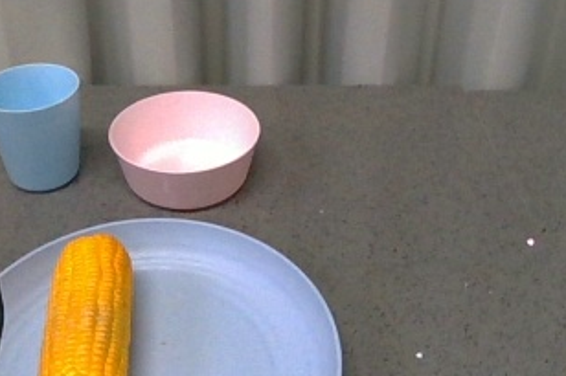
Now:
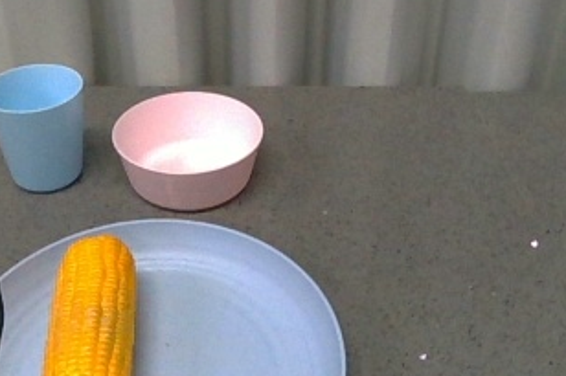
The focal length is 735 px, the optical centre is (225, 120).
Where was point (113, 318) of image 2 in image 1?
[109, 317]
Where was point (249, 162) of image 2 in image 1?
[245, 161]
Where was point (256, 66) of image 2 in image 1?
[253, 65]
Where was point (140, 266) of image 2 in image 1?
[136, 265]
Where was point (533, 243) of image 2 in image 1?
[530, 241]
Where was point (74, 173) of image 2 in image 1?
[71, 172]
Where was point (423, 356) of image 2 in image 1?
[419, 355]
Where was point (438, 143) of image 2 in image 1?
[435, 142]
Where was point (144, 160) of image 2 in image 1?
[140, 159]
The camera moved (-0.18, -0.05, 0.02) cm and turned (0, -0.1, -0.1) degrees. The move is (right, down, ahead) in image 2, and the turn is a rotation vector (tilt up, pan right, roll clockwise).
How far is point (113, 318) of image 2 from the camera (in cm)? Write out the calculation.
Same point in image 1: (109, 317)
Lens distortion: small
Corrected for the turn = (109, 317) rotated by (0, 0.1, 0.1) degrees = (110, 317)
Parallax in x = 110 - 113 = -3 px, too small to triangulate
Depth by eye ≈ 40.6 cm
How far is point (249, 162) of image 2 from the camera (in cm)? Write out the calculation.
Same point in image 1: (245, 161)
Lens distortion: small
Corrected for the turn = (245, 161) rotated by (0, 0.1, 0.1) degrees = (246, 161)
Parallax in x = 246 - 249 = -3 px, too small to triangulate
Depth by eye ≈ 56.3 cm
